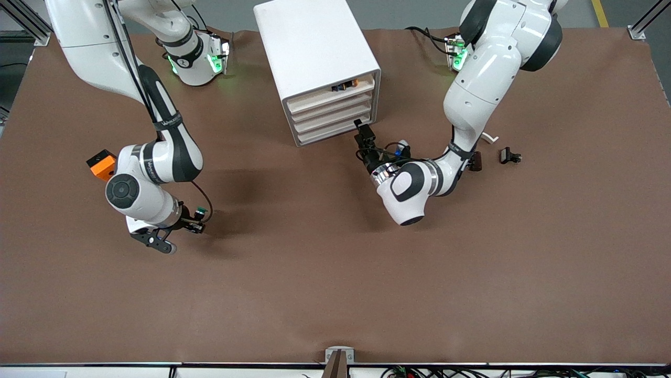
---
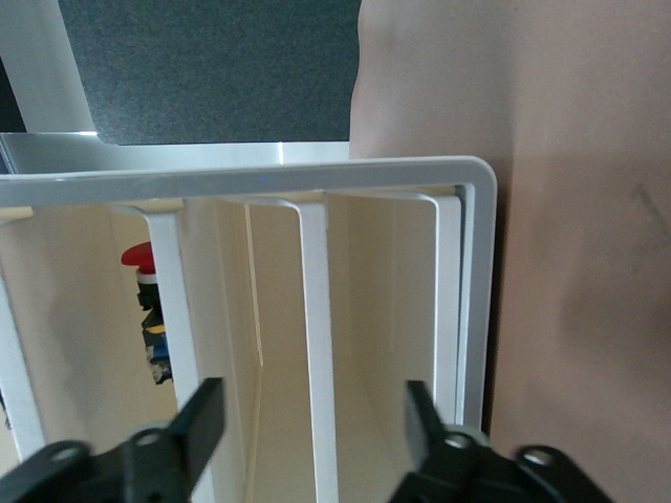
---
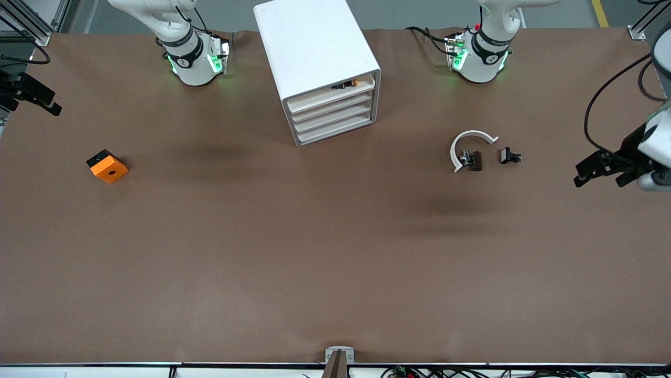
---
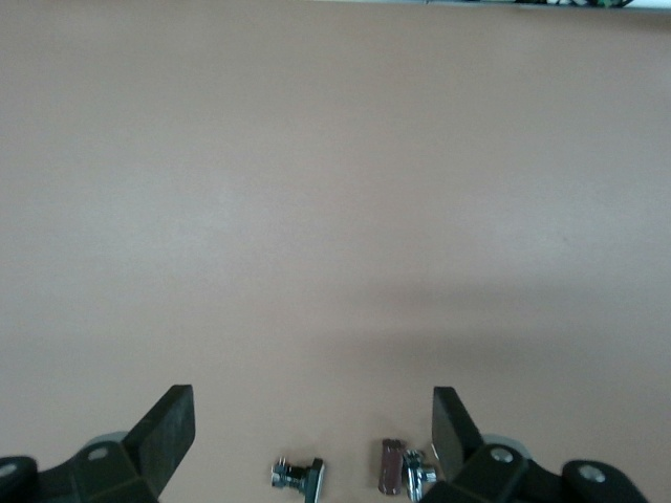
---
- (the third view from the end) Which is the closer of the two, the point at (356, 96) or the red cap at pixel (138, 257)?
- the red cap at pixel (138, 257)
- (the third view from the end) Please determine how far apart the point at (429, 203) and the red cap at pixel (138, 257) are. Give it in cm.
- ~15.2 cm
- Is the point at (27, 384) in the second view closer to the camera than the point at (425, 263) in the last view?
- yes
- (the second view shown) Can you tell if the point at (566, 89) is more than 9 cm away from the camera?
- yes
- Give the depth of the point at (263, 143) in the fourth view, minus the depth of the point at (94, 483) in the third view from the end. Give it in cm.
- 42.5 cm
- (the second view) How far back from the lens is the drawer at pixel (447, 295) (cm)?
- ~20.4 cm
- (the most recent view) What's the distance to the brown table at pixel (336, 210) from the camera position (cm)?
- ~53.0 cm
